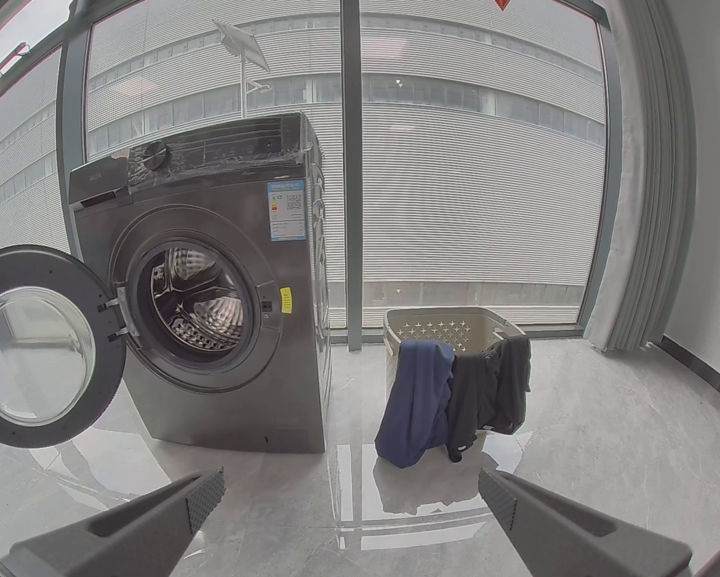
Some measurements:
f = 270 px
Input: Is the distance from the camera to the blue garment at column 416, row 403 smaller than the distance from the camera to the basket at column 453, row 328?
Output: Yep
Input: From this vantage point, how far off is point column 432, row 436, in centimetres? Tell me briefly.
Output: The distance between the lens and point column 432, row 436 is 65.9 centimetres.
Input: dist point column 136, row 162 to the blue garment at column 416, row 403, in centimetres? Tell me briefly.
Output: From point column 136, row 162 to the blue garment at column 416, row 403 it is 81.5 centimetres.
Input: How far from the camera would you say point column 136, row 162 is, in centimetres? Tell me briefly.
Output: The camera is separated from point column 136, row 162 by 44.3 centimetres.
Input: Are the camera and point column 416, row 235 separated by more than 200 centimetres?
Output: Nope
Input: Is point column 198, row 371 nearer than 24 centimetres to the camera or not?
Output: Nope
